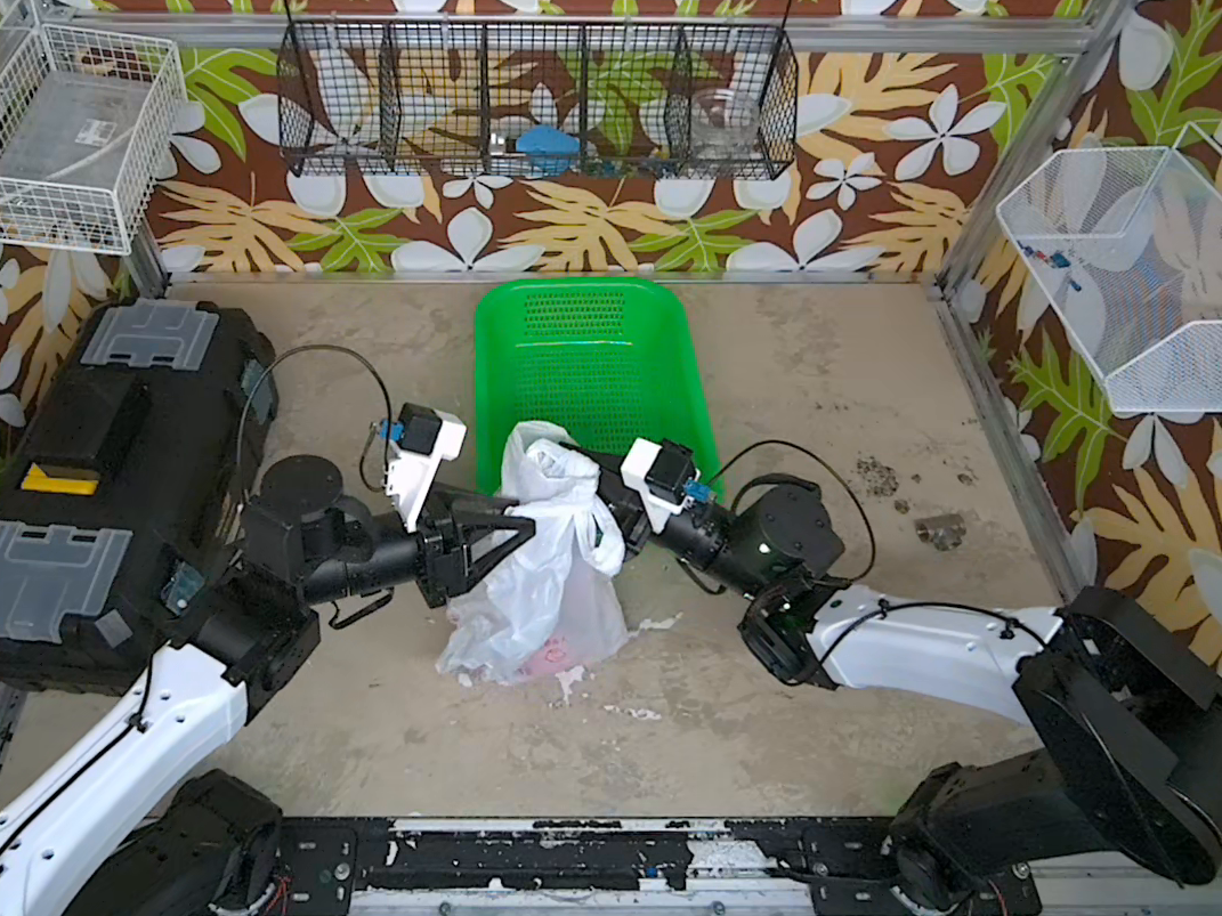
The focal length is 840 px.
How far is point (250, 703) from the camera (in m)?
0.558
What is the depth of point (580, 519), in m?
0.686
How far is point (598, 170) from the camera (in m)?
0.952
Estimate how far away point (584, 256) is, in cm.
125.8
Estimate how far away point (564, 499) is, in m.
0.686
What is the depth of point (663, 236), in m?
1.215
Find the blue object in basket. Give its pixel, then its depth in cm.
(543, 146), 96.4 cm
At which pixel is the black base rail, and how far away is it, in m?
(315, 867), 0.756 m
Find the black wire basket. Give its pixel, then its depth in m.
(458, 84), 0.998 m
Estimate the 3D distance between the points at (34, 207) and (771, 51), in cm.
78.9
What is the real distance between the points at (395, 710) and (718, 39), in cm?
80.5
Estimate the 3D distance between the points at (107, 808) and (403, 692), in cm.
42.2
